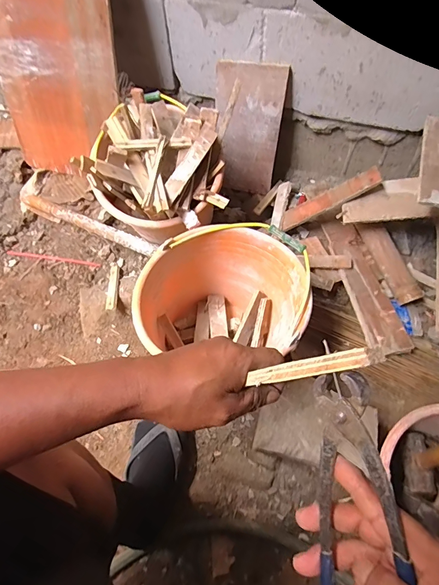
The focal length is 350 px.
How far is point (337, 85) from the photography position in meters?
0.789

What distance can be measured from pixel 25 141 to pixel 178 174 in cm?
58.8

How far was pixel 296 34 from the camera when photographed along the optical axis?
2.393 ft

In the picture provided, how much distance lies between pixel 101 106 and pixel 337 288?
0.735 metres

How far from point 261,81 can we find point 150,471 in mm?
864

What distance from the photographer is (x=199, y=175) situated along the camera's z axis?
2.318 ft

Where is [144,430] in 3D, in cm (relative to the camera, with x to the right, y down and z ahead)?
(-15.1, 27.7, 70.4)

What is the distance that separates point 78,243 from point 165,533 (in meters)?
0.718

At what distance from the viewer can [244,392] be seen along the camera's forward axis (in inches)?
11.03

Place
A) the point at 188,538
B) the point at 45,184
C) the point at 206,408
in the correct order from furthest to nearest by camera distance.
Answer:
the point at 45,184 > the point at 188,538 > the point at 206,408

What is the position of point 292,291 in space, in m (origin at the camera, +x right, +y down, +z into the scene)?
(0.141, -0.003, 0.680)

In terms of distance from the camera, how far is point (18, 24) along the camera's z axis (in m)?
0.774

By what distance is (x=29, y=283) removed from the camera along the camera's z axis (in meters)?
0.881

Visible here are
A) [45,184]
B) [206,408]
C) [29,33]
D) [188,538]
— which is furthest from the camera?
[45,184]

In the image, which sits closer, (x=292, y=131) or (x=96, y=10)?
(x=96, y=10)

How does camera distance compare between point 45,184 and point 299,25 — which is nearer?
point 299,25

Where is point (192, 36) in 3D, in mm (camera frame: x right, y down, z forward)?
(-61, -575, 787)

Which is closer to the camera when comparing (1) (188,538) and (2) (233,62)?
(1) (188,538)

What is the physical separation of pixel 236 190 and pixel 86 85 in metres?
0.455

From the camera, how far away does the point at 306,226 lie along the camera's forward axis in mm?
1016

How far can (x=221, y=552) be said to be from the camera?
0.666m

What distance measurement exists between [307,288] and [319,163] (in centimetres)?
52.4

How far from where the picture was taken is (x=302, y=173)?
3.353 feet
